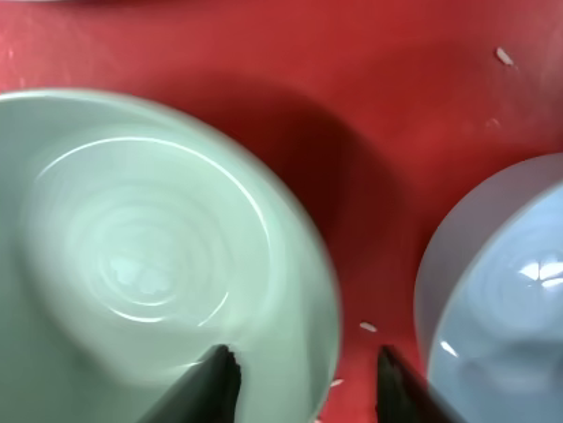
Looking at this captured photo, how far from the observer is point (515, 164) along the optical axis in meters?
0.145

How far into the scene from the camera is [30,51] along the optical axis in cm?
13.5

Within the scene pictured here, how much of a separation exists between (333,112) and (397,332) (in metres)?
0.087

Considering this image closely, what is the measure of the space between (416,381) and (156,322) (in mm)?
109

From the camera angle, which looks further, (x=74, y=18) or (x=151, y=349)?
(x=151, y=349)

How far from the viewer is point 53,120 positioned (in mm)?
119

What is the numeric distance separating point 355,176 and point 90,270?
0.094 meters

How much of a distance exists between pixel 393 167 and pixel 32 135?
107 millimetres

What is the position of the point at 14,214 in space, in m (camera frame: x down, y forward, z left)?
(0.001, 0.137, 0.080)

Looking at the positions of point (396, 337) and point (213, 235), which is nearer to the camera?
point (213, 235)

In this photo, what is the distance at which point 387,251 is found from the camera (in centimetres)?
15.7

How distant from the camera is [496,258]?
15.7 centimetres

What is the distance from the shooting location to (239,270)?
15.1 cm

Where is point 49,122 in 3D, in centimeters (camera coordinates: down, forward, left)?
(-2.3, 11.9, 6.0)

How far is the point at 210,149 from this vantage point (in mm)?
136

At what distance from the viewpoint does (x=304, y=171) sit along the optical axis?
0.485 ft

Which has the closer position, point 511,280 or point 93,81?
point 93,81

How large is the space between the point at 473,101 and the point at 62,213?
13.7 cm

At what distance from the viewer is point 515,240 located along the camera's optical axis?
6.09 inches

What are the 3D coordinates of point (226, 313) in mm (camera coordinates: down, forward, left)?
(36, 157, 19)

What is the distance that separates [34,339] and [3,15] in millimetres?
99
